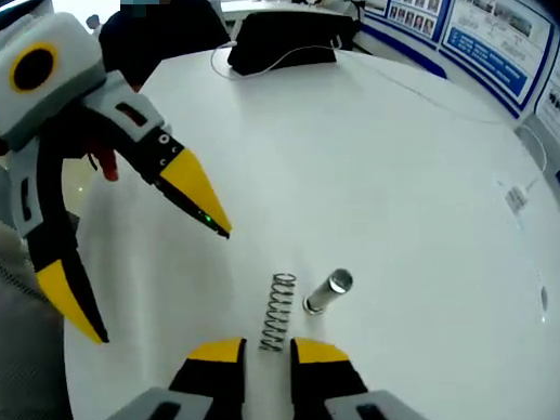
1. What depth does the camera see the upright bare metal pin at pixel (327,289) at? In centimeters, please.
~9.9 cm.
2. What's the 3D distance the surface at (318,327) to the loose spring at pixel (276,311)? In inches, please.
~1.2 in.
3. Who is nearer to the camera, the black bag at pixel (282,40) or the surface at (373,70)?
The black bag at pixel (282,40).
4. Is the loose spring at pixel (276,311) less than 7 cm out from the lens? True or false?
False.
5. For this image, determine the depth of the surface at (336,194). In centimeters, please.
~19.9 cm.
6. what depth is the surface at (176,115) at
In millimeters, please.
~266 mm.
